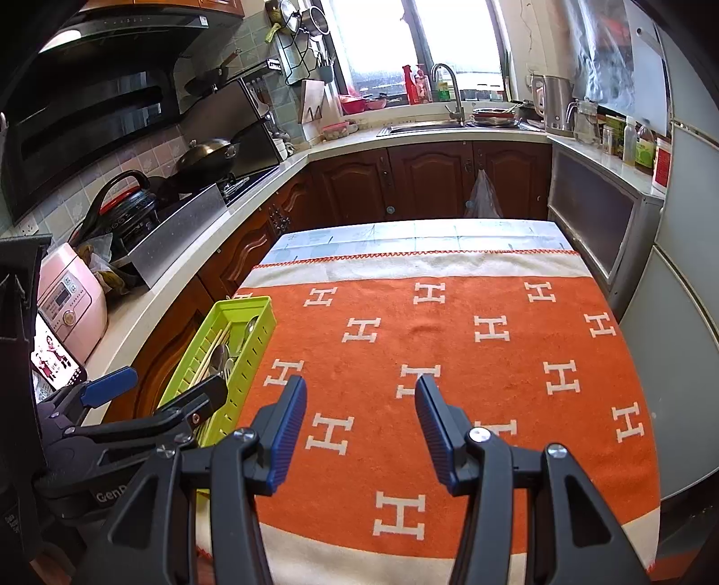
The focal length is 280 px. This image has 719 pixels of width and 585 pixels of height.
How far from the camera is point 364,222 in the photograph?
126.5 cm

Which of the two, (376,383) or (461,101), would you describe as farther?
(461,101)

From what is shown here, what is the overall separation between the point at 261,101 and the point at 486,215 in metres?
1.216

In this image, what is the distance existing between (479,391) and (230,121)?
125.7 cm

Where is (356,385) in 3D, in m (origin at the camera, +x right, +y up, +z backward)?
(-0.005, -0.088, -0.312)

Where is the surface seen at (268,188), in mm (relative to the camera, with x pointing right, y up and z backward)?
(-292, 387, -784)

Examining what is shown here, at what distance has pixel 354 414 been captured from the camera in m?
0.286

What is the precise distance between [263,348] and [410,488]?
27.4cm

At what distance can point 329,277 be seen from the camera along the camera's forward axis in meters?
0.481

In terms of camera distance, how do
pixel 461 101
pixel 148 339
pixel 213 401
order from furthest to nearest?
pixel 461 101, pixel 148 339, pixel 213 401

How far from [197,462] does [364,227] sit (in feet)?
1.938

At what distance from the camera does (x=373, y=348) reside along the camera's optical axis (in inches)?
13.64

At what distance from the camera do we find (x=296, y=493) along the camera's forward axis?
228mm

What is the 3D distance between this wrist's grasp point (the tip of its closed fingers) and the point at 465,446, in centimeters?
6.3

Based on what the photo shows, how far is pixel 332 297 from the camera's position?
1.445 feet

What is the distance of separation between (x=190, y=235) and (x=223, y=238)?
87mm

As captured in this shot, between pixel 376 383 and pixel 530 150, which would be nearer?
pixel 376 383

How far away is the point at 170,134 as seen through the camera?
0.848m

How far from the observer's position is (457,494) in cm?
6.5

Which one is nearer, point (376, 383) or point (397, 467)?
point (397, 467)

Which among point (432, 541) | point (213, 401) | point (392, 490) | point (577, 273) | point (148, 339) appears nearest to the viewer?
point (213, 401)

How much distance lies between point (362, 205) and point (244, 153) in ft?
1.952

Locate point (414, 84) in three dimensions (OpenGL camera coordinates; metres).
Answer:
(0.315, 1.302, -1.173)

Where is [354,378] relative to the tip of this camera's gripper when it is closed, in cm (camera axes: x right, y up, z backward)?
(-0.8, -4.4, -19.1)

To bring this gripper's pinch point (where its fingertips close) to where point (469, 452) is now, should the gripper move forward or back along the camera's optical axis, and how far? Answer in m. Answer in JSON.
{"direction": "back", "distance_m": 0.055}

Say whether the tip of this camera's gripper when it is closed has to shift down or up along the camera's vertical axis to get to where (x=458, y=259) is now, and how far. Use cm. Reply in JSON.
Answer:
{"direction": "up", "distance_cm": 12.2}

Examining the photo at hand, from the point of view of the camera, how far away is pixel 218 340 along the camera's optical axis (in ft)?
1.335
